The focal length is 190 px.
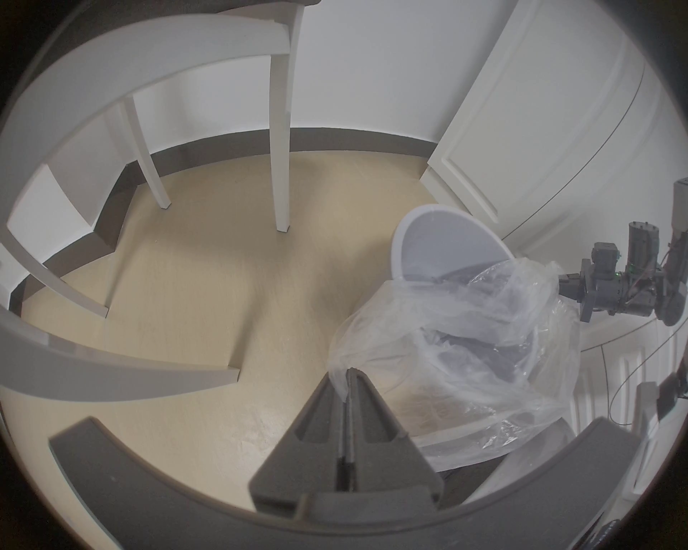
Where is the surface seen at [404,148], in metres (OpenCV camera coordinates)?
(0.285, -0.597, 0.739)

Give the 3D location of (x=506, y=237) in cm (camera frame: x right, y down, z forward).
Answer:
(47.6, -10.9, 42.6)

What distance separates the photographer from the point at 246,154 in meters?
0.527

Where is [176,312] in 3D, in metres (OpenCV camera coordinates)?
(-0.332, 0.074, 0.289)

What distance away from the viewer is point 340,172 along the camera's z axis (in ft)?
1.925

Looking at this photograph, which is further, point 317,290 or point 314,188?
point 314,188

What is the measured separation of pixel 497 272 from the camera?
202 mm

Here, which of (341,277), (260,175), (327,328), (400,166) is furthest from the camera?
(400,166)

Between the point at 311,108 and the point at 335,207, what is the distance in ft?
1.197

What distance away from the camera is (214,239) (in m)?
0.377

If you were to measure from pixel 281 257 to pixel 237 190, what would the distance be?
10.61 inches

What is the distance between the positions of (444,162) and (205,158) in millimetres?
818

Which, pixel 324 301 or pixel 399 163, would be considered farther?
pixel 399 163

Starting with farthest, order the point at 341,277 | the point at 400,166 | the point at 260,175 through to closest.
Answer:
the point at 400,166 > the point at 260,175 > the point at 341,277

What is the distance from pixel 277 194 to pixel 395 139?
66.8 centimetres

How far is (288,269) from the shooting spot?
38.8 cm

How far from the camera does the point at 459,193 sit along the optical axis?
1.740 ft

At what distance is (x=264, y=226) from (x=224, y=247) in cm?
10.8

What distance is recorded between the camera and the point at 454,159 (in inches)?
19.79

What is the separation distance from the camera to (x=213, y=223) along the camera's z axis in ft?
1.295

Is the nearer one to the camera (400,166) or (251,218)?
(251,218)

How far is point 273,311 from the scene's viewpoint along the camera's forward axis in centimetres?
34.1

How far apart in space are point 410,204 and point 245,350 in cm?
62.8
